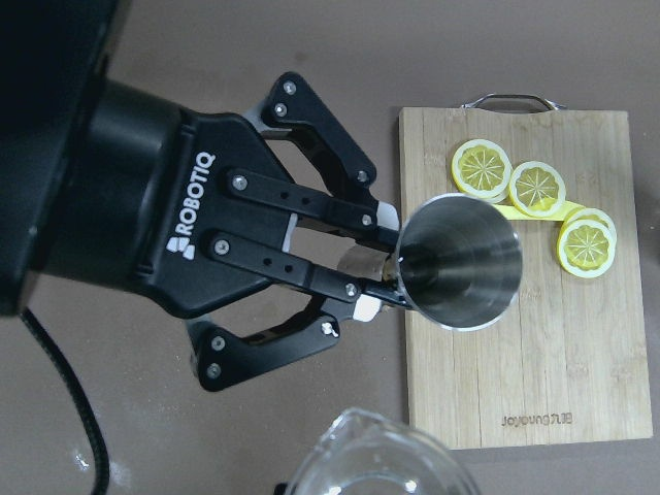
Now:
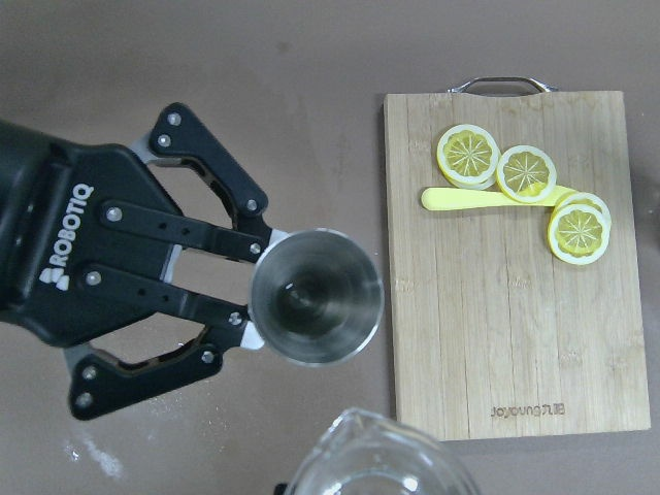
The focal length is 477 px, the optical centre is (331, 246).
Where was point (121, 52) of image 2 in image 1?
[138, 57]
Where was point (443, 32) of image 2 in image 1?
[457, 49]
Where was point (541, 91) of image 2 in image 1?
[551, 109]
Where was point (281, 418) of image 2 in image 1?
[295, 427]
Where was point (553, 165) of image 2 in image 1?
[562, 181]
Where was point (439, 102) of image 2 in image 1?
[454, 117]
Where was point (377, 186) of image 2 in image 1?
[392, 197]
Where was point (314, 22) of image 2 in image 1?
[331, 34]
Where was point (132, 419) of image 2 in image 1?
[145, 428]
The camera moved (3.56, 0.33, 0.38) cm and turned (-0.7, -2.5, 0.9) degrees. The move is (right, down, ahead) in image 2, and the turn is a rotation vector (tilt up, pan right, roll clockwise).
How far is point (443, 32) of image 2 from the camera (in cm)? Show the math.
Same point in image 1: (457, 49)
Lens distortion: small
Without the rotation = (457, 49) rotated by (0.7, 2.5, -0.9) degrees = (477, 37)
Shift in x = 477 − 443 = 34 px
Pixels from centre = 477 − 331 = 146 px
Depth = (focal length × move right − pixels from centre × move ahead) ÷ shift = (477 × 3.56 − 146 × 0.38) ÷ 34 = (1698.12 − 55.48) ÷ 34 = 1642.64 ÷ 34 = 48.3 cm
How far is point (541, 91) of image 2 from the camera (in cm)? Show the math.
Same point in image 1: (551, 109)
Lens distortion: small
Without the rotation = (551, 109) rotated by (0.7, 2.5, -0.9) degrees = (575, 96)
Shift in x = 575 − 541 = 34 px
Pixels from centre = 575 − 331 = 244 px
Depth = (focal length × move right − pixels from centre × move ahead) ÷ shift = (477 × 3.56 − 244 × 0.38) ÷ 34 = (1698.12 − 92.72) ÷ 34 = 1605.4 ÷ 34 = 47.2 cm
